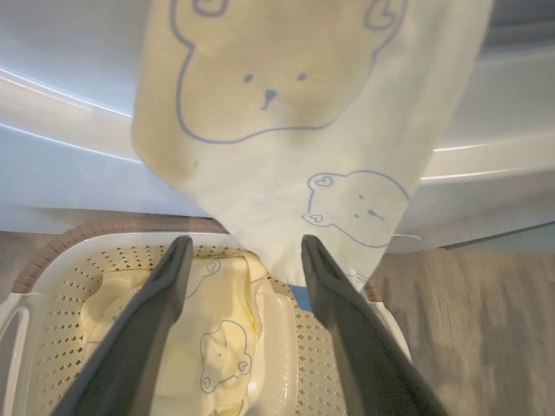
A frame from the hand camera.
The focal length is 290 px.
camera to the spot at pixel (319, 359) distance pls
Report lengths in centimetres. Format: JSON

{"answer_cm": 29.3}

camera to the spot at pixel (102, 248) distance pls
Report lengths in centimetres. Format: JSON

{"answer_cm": 22.7}

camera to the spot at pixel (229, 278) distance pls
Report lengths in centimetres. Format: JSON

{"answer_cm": 28.1}

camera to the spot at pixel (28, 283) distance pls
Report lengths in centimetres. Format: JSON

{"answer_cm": 18.6}

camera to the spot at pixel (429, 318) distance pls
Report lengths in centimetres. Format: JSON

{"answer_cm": 47.6}

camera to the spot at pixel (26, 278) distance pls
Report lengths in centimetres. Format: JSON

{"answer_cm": 18.7}

